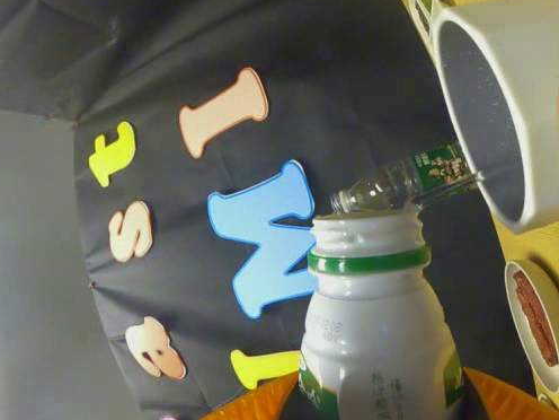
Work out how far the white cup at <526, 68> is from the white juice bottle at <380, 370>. 10 cm
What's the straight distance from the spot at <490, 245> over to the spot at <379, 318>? 63 cm
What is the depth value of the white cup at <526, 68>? 6 cm
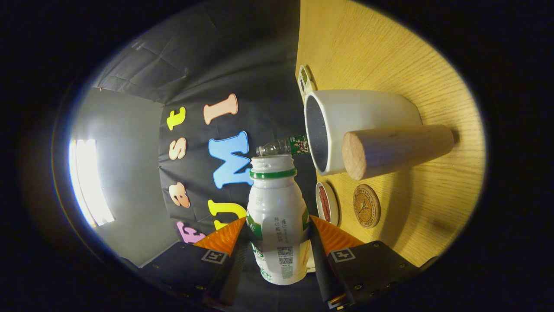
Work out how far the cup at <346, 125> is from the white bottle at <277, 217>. 9 cm
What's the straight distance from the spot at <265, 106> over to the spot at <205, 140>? 43 cm
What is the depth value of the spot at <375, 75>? 11 cm
